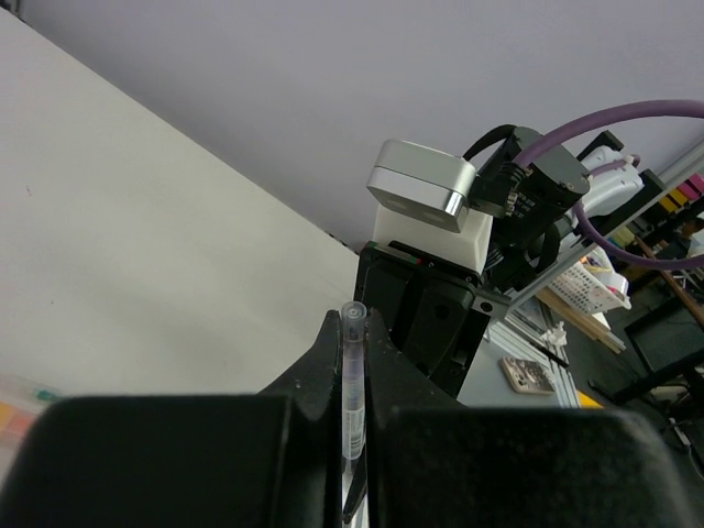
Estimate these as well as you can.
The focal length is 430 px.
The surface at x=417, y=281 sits 21.3cm from the camera.
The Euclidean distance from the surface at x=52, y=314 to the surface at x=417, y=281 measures 37.1cm.
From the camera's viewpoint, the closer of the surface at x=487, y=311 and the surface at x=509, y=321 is the surface at x=487, y=311.
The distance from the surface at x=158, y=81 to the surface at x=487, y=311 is 74.9cm.
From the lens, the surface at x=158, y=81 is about 73.9cm away.
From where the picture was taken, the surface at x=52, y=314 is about 40.2cm away.
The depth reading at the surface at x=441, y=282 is 20.7cm.
